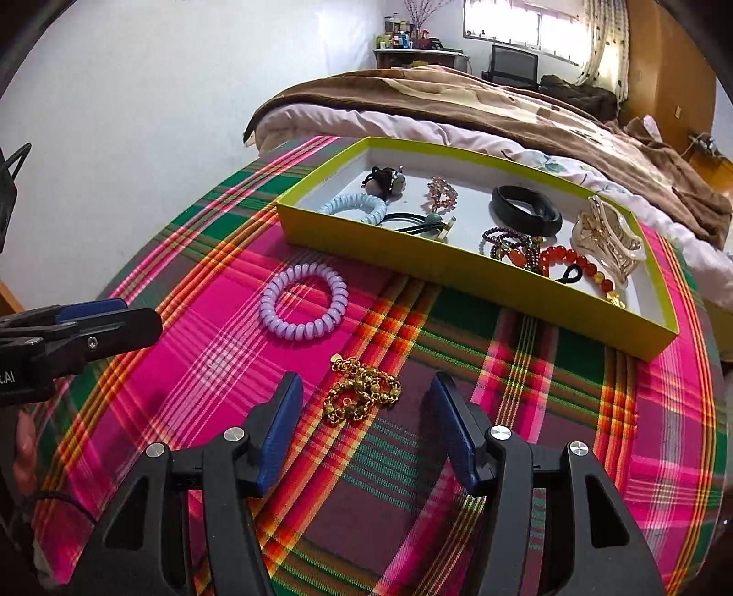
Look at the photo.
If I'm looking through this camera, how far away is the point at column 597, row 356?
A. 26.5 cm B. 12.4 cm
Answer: B.
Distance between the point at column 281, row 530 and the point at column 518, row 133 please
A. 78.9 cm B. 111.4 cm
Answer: A.
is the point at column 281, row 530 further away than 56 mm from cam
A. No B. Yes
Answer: B.
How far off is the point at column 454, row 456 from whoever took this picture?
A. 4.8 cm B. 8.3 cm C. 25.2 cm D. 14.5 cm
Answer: B.
